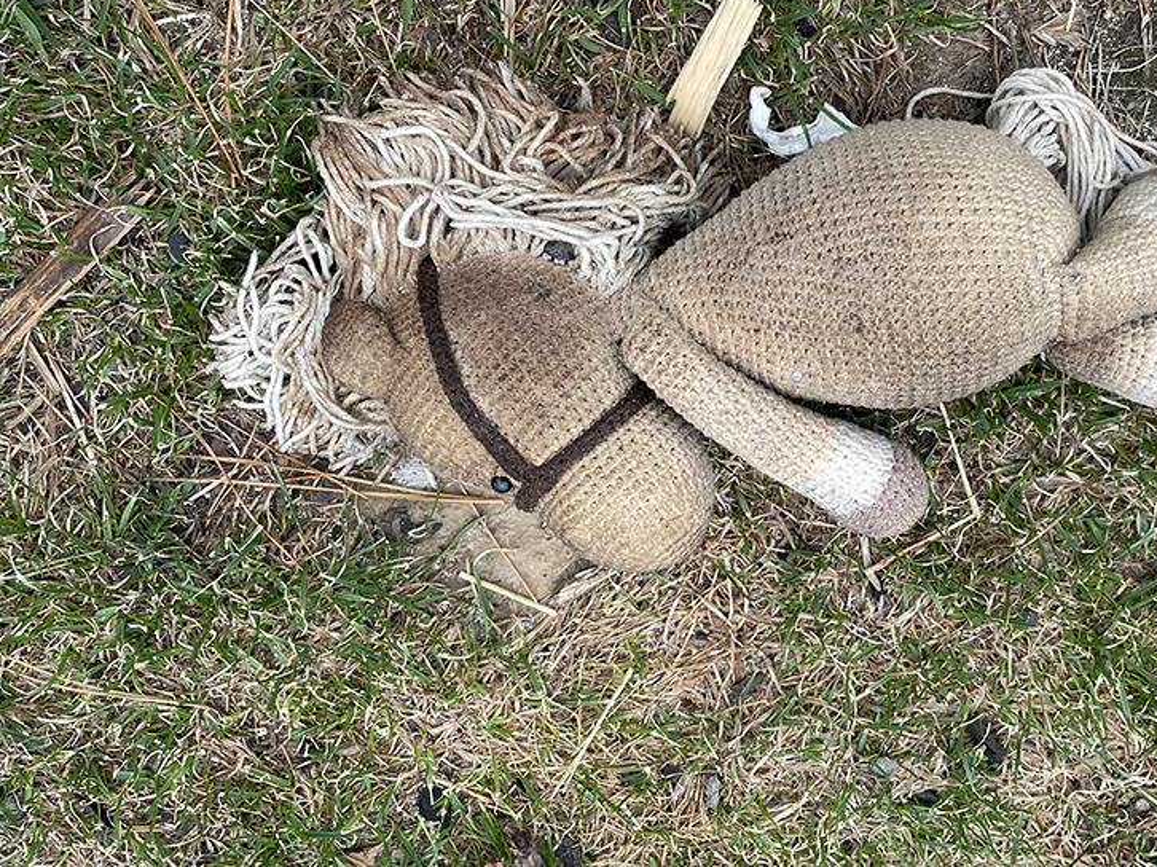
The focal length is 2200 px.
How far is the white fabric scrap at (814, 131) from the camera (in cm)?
84.3
